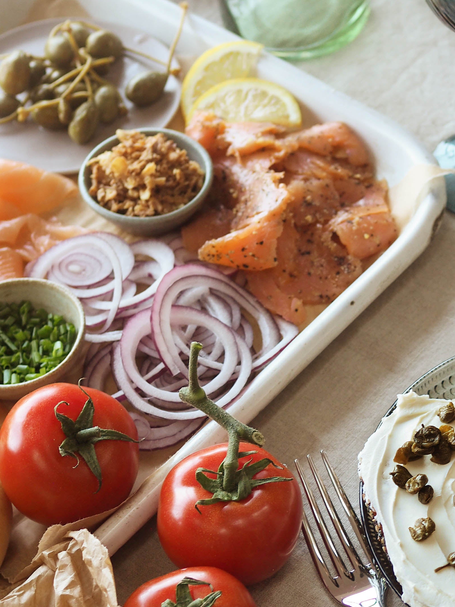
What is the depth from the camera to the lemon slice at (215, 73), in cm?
73.8
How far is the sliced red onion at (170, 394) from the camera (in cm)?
64.4
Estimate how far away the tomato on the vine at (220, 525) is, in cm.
56.8
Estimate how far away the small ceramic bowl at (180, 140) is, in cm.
68.3
